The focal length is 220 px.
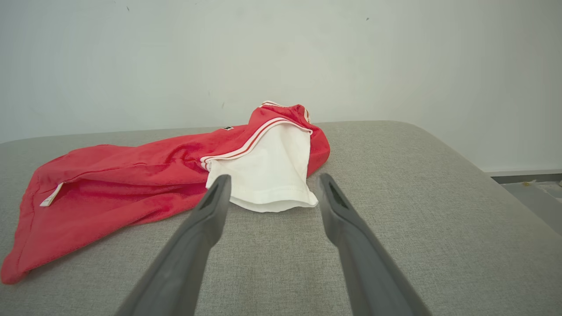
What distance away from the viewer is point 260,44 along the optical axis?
1.731 feet

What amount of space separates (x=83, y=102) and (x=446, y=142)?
3.612 ft

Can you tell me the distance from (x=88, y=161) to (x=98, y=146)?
51 millimetres

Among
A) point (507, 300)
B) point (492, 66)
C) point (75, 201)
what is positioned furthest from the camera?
point (492, 66)

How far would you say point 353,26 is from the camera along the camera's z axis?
0.510m

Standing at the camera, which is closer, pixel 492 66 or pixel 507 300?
pixel 507 300

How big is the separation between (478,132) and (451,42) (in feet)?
1.024

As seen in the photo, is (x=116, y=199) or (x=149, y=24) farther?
(x=149, y=24)

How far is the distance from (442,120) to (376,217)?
0.587m

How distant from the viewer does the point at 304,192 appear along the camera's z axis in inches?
8.97

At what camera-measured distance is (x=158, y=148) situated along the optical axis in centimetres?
27.3

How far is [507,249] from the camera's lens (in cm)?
21.1

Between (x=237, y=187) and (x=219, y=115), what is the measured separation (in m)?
0.446

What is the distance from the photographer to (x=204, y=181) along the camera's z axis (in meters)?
0.249

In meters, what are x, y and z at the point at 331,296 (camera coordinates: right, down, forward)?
(0.042, 0.104, 0.182)

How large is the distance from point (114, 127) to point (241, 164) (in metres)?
0.603

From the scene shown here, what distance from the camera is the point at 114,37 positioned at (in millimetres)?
510

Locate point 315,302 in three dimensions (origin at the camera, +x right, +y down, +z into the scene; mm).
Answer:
(28, 107, 179)

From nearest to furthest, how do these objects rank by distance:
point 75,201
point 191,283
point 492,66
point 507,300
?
point 191,283
point 507,300
point 75,201
point 492,66

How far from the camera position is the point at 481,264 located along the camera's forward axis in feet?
0.654

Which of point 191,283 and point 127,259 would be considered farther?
point 127,259

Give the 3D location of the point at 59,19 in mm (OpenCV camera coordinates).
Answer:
(-542, -377, 484)

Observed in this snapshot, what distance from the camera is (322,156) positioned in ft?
0.969
